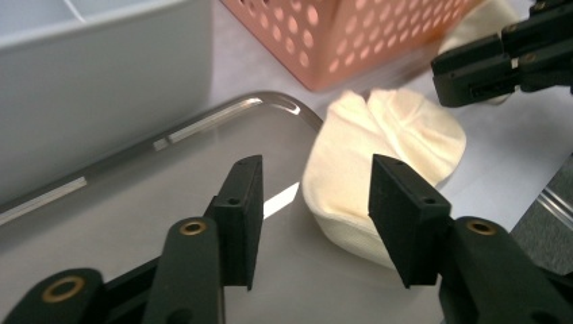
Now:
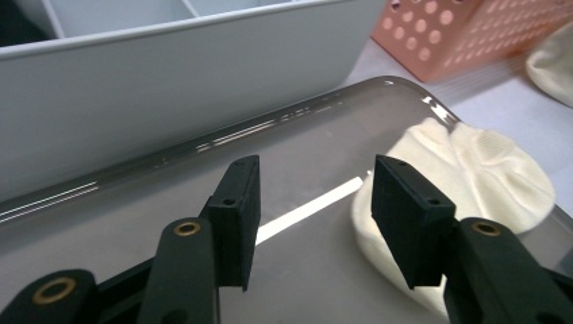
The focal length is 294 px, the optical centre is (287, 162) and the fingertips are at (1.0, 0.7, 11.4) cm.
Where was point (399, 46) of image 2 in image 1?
[280, 49]
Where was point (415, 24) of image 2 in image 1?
[288, 23]
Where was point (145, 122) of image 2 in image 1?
out of view
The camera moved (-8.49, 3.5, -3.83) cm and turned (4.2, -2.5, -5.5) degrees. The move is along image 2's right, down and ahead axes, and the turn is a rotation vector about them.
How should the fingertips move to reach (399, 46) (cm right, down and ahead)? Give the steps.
Match in image 1: (280, 49)
Lens distortion: small
Corrected for the turn = (280, 49) rotated by (-4.2, 2.5, 5.5) degrees = (302, 73)
Parallax in x = 302 - 399 = -97 px
Pixels from centre = 302 - 287 = 15 px
Depth = (focal length · move right - pixels from centre · move ahead) / parallax = (294 · (-8.49) - 15 · (-3.83)) / (-97) = (-2496.06 - (-57.45)) / (-97) = -2438.61 / (-97) = 25.1 cm
Right of the camera = (x - centre x) · depth / focal length = (399 - 287) · 25.1 / 294 = 9.6 cm
Down from the camera = (y - centre y) · depth / focal length = (46 - 162) · 25.1 / 294 = -9.9 cm
From the fingertips = (right, down, depth) - fingertips = (9.6, -9.9, 25.1) - (1.0, 0.7, 11.4) = (8.6, -10.6, 13.7) cm
Between the fingers? no
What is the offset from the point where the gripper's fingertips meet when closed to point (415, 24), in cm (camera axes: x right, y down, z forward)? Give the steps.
Match in image 1: (288, 23)
Lens distortion: small
Corrected for the turn = (288, 23) rotated by (-4.2, 2.5, 5.5) degrees = (313, 50)
Parallax in x = 313 - 415 = -102 px
Pixels from centre = 313 - 287 = 26 px
Depth = (focal length · move right - pixels from centre · move ahead) / parallax = (294 · (-8.49) - 26 · (-3.83)) / (-102) = (-2496.06 - (-99.58)) / (-102) = -2396.48 / (-102) = 23.5 cm
Right of the camera ≈ 10.4 cm
Down from the camera ≈ -11.1 cm
From the fingertips = (right, down, depth) - fingertips = (10.4, -11.1, 23.5) - (1.0, 0.7, 11.4) = (9.4, -11.8, 12.1) cm
Between the fingers? no
